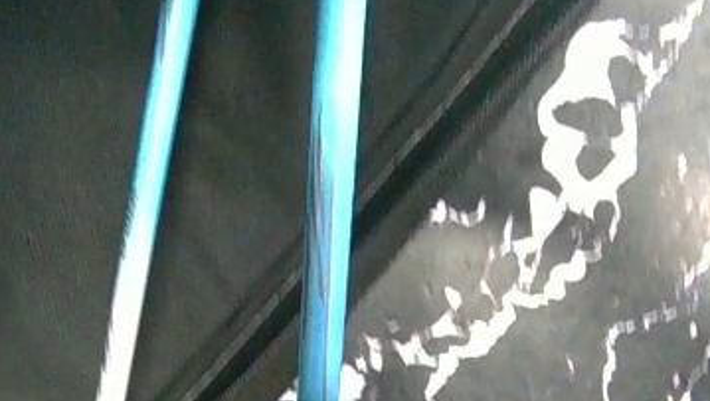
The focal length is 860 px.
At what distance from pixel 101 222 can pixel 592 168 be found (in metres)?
0.131

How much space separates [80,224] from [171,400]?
6.1 cm

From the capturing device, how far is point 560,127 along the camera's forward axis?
0.209 m

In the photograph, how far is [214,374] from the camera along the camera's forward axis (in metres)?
0.250

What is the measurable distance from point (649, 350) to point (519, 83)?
0.078 metres

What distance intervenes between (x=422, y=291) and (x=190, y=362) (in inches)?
2.91

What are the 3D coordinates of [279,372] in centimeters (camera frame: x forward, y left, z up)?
(24.5, 2.2, -5.0)

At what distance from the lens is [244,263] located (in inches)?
9.30

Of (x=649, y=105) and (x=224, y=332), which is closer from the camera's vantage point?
(x=649, y=105)

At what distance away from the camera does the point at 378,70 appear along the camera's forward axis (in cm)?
21.2

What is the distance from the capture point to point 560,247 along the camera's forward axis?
21.8cm

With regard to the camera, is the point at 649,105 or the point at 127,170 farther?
the point at 127,170

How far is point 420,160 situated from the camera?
218 millimetres

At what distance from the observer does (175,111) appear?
0.222m

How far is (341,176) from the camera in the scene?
0.366 ft

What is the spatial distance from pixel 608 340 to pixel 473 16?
0.295ft

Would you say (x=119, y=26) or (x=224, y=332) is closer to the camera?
(x=119, y=26)

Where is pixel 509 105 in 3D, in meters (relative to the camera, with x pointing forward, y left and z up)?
(0.210, -0.036, 0.022)

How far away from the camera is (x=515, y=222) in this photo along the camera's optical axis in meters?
0.218

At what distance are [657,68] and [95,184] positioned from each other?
0.145m

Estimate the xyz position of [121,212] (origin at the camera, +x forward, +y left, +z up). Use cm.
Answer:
(23.5, 6.4, -0.4)
